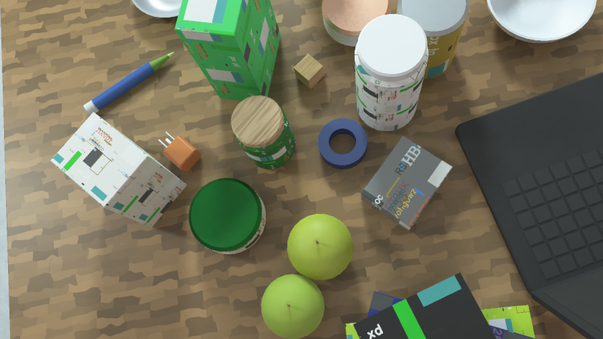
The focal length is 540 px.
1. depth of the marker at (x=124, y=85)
0.689 meters
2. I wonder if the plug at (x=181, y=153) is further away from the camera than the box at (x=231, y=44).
Yes
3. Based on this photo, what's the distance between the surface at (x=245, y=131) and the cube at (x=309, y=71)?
0.136 meters
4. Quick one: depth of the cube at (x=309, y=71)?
0.652 meters
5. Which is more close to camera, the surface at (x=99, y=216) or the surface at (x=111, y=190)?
The surface at (x=111, y=190)
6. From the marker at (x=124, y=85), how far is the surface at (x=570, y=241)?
0.557 meters
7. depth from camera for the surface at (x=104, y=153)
0.546 meters
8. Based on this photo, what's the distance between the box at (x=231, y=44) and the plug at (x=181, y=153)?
0.171 meters
